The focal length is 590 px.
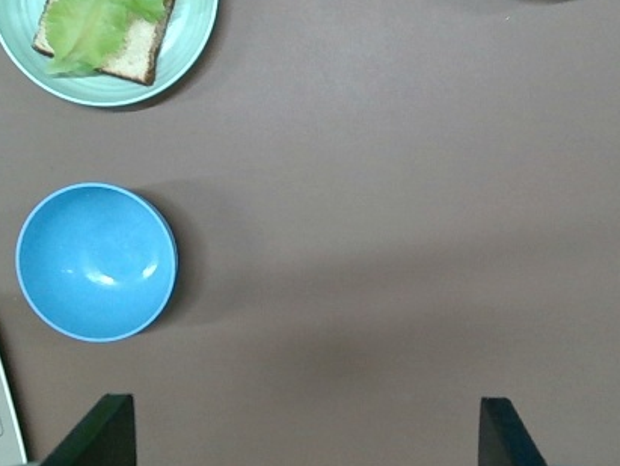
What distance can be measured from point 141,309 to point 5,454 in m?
0.18

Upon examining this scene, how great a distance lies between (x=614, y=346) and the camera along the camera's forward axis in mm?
529

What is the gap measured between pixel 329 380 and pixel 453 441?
130mm

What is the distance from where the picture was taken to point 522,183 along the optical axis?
1.679ft

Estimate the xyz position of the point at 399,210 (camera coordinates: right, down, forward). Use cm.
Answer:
(8.1, -2.1, 52.4)

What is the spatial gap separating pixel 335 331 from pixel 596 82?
32.4cm

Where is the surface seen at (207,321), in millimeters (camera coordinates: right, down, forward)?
(-94, 81, 554)

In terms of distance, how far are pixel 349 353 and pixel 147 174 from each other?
24.7 cm

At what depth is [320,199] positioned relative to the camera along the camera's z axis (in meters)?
0.53

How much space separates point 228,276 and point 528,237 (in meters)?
0.28

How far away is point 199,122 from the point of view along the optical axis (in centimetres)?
52.6

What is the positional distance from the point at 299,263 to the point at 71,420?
26.5 cm

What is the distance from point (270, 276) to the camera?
21.38 inches

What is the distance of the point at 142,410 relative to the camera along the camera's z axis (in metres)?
0.57

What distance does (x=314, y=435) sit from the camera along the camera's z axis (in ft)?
1.85

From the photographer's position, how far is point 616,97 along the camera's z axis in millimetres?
493

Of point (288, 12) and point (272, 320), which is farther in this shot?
point (272, 320)

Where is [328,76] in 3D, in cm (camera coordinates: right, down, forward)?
(1.6, -13.9, 51.0)

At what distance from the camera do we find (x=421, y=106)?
0.51m

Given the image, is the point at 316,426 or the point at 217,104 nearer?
the point at 217,104
